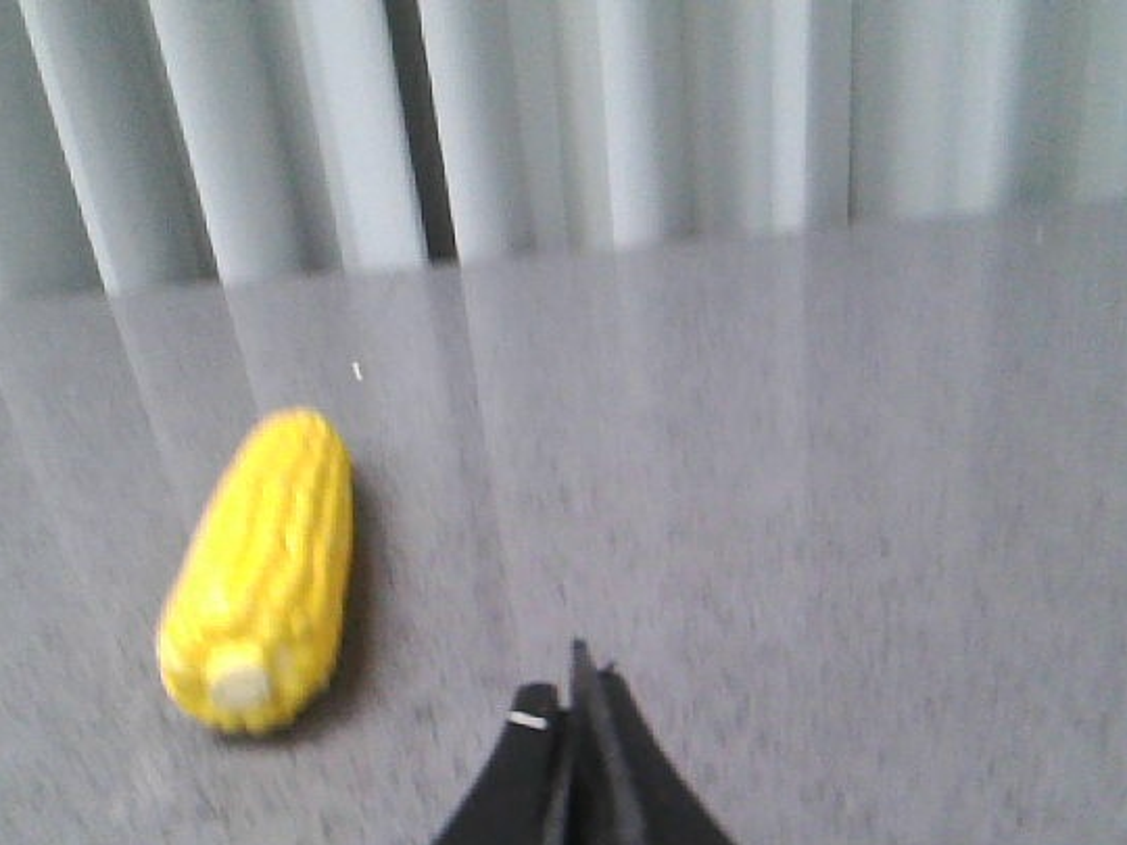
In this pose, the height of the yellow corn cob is 47 mm.
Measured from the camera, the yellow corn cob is 283 mm away.
